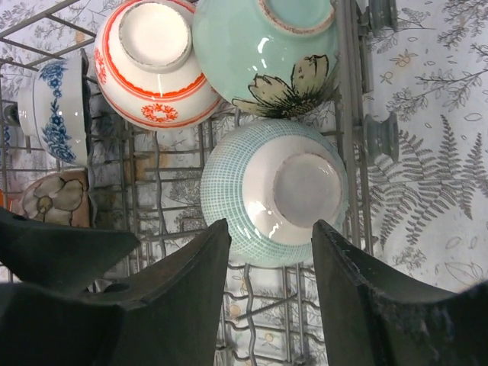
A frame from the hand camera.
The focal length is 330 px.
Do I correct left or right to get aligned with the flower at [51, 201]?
The flower at [51, 201]? left.

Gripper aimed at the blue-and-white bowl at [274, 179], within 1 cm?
no

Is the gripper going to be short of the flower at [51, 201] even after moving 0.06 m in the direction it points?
yes

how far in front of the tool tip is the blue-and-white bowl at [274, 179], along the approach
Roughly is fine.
Around 5 cm to go.

